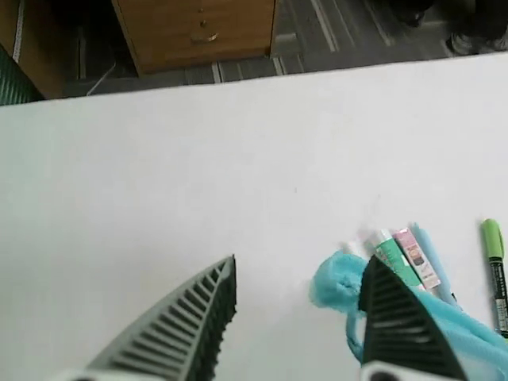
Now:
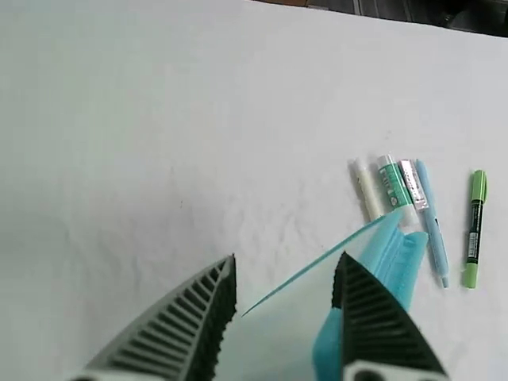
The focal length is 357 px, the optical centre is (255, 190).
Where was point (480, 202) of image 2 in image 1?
[499, 259]
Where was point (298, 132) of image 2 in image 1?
[275, 226]
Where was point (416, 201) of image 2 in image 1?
[424, 278]
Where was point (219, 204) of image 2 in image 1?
hidden
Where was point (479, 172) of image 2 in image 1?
[489, 222]
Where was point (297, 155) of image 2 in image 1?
[280, 254]
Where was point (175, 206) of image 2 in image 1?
hidden
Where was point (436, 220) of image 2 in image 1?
[452, 294]
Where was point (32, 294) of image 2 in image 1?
out of view
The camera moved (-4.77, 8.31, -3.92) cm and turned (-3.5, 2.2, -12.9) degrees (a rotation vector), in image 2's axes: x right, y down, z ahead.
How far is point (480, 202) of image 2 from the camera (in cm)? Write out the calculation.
Same point in image 1: (499, 259)
Lens distortion: small
Without the rotation = (499, 259) rotated by (3.5, -2.2, 12.9) degrees = (458, 284)
Shift in y = 284 - 202 = 82 px
Pixels from centre = 284 - 190 = 94 px
Depth = (focal length · move down - pixels from centre · move ahead) / shift = (357 · 8.31 - 94 · (-3.92)) / 82 = (2966.67 - (-368.48)) / 82 = 3335.15 / 82 = 40.7 cm
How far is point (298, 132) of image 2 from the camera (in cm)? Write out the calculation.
Same point in image 1: (275, 226)
Lens distortion: small
Without the rotation = (275, 226) rotated by (3.5, -2.2, 12.9) degrees = (255, 206)
Shift in y = 206 - 132 = 74 px
Pixels from centre = 206 - 190 = 16 px
Depth = (focal length · move down - pixels from centre · move ahead) / shift = (357 · 8.31 - 16 · (-3.92)) / 74 = (2966.67 - (-62.72)) / 74 = 3029.39 / 74 = 40.9 cm
